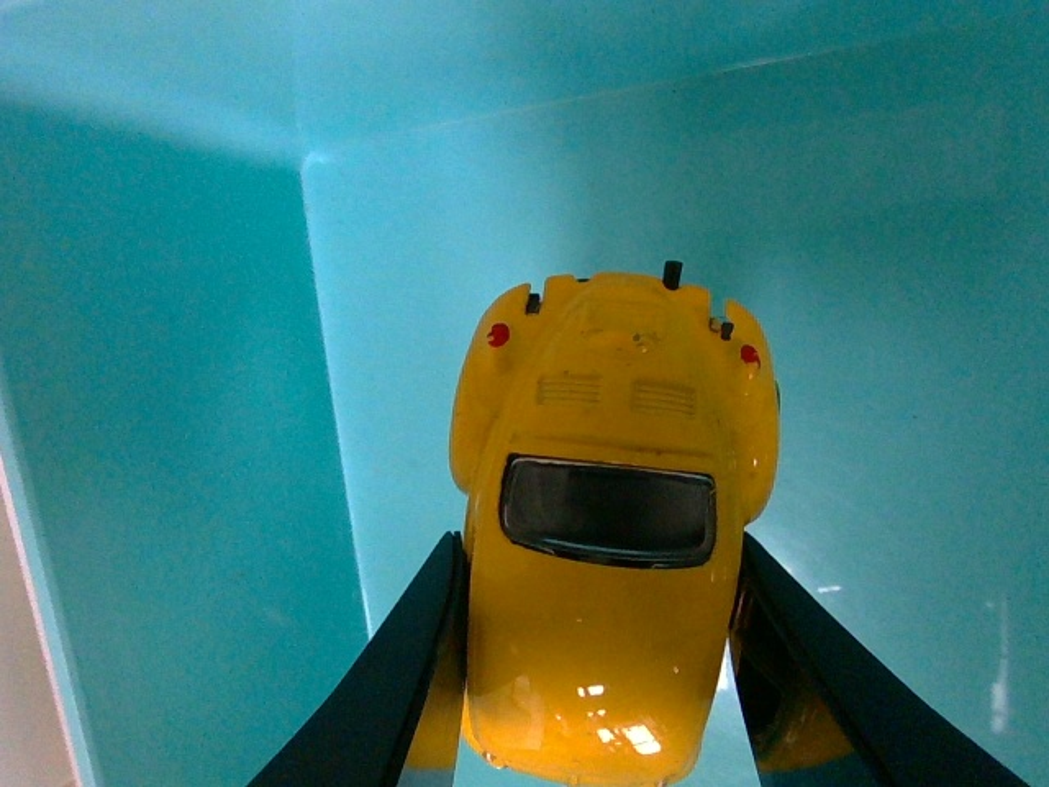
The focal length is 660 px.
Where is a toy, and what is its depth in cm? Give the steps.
Position in the image: (607, 540)
Edge pixels: (466, 523), (746, 523)
Apparent size = 746 - 466 = 280 px
Real size: about 3.5 cm
Distance from the camera = focal length * real size / apparent size = 660 * 3.5 / 280 = 8.2 cm
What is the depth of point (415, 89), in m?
0.167
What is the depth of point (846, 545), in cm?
18.5
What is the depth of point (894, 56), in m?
0.155
